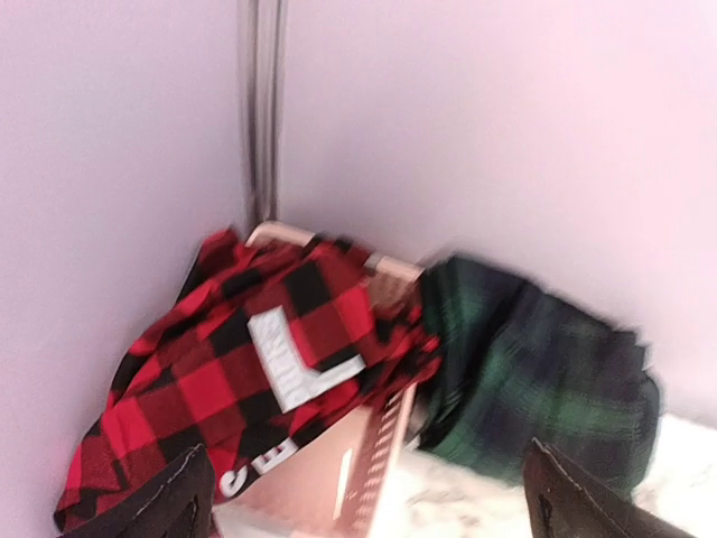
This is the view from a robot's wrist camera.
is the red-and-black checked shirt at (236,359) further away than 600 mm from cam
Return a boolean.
false
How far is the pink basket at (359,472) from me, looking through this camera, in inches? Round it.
13 in from the camera.
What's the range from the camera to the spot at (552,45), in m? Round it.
Estimated at 0.21 m.
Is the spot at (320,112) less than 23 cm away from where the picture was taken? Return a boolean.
false
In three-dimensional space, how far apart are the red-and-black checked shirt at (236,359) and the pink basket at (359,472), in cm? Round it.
approx 17 cm
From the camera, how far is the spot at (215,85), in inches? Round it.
About 11 in.
